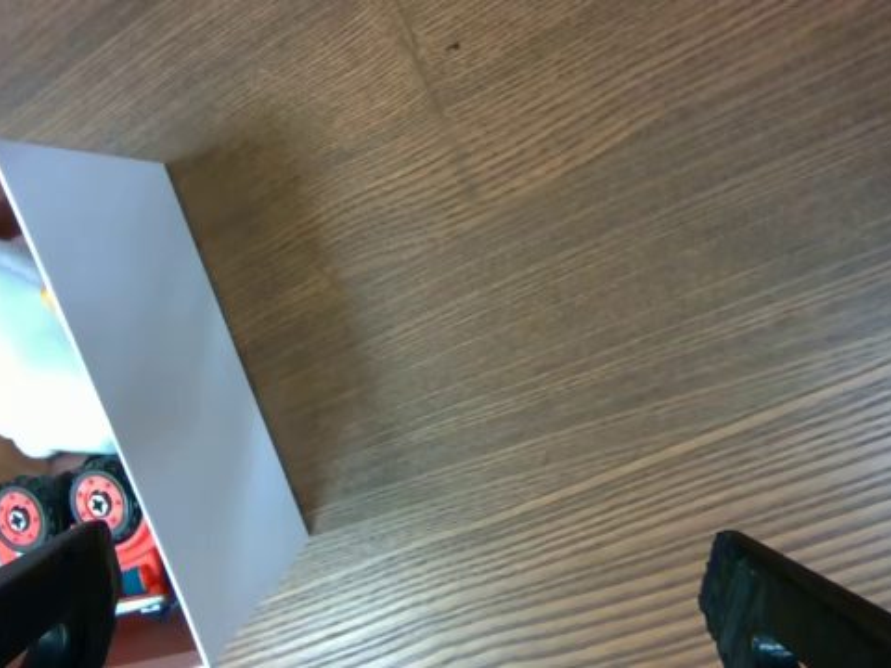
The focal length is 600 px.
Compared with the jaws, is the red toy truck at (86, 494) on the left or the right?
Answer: Left
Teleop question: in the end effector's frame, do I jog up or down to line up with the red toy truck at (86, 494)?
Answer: Down
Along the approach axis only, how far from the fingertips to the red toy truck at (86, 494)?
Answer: 4.5 inches
